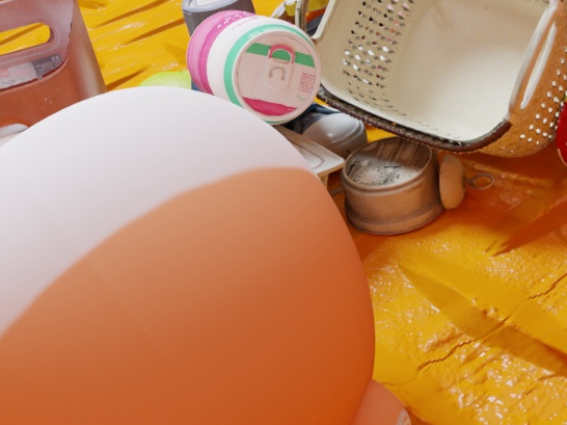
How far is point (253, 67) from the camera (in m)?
0.791
